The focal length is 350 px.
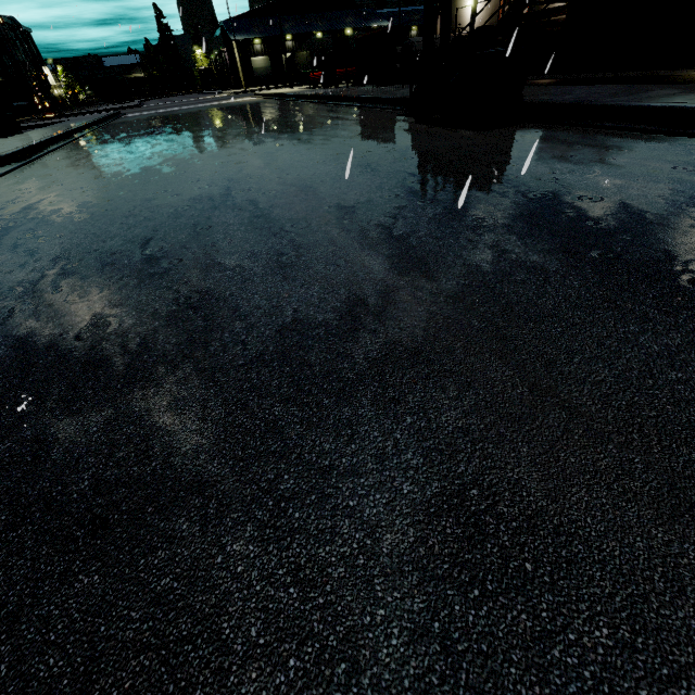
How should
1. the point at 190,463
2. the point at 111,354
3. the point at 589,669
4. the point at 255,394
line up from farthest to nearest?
the point at 111,354 → the point at 255,394 → the point at 190,463 → the point at 589,669

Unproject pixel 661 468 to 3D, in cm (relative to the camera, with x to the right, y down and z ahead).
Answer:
(108, 42, 120)

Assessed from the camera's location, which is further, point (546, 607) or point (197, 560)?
point (197, 560)

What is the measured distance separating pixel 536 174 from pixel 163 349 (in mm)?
4356

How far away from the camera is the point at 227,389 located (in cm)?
172

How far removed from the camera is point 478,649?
34.7 inches

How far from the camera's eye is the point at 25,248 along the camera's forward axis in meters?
3.79

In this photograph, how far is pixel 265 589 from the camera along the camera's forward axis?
3.39 feet

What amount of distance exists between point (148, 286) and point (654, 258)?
143 inches

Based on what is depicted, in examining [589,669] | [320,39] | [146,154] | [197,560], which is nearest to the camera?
[589,669]

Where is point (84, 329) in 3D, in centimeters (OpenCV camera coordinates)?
(-175, -12, 231)

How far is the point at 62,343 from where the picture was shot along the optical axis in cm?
220

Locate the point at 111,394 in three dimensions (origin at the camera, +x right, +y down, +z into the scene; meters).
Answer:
(-1.21, 0.24, 1.78)

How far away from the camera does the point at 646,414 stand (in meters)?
1.37

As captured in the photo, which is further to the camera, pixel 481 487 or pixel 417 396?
pixel 417 396

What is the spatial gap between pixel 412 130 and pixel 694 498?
8.15 meters

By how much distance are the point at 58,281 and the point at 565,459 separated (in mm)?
3824

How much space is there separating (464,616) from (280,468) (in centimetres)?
75

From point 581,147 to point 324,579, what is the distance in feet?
20.2

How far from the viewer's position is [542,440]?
4.36ft

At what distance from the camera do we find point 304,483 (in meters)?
1.29

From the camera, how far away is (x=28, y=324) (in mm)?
2447
